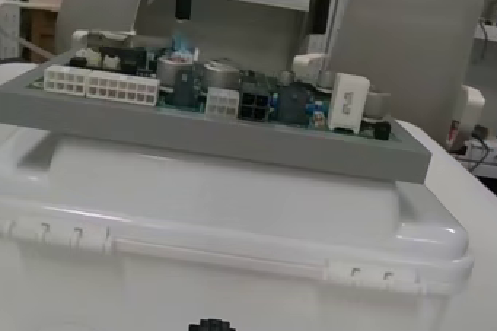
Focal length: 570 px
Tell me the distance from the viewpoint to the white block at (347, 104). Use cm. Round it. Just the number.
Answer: 26
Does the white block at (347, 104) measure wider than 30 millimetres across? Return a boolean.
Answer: False
